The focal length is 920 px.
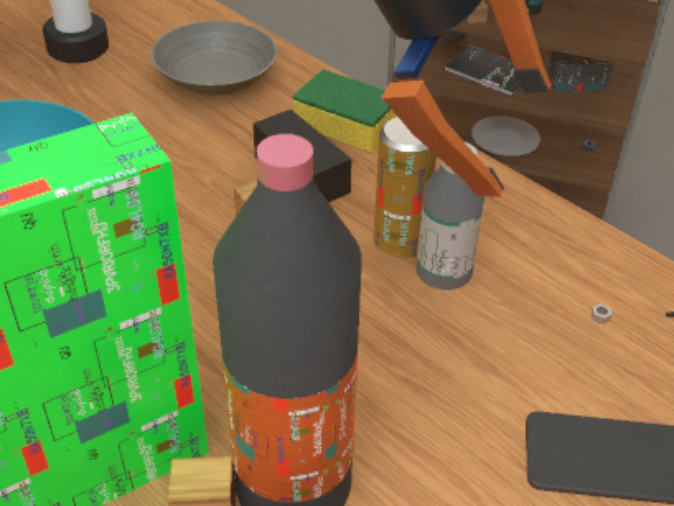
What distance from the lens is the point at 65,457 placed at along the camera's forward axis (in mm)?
635

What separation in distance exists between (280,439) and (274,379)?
59 millimetres

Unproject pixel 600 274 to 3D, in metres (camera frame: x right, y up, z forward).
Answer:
(0.254, -0.021, 0.879)

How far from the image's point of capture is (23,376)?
570mm

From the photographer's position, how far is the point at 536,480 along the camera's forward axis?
27.53 inches

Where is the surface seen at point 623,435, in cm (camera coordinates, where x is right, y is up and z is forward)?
(23.0, -14.7, 73.0)

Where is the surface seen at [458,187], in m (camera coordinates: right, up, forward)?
(0.105, 0.057, 0.789)

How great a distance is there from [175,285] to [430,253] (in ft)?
1.014

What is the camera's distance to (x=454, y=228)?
80.9 cm

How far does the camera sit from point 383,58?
2.791 m

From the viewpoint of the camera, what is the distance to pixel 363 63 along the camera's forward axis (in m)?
2.768

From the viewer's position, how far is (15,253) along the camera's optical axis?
1.681ft

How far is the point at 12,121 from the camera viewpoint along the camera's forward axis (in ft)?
3.180

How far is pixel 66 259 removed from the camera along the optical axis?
534mm
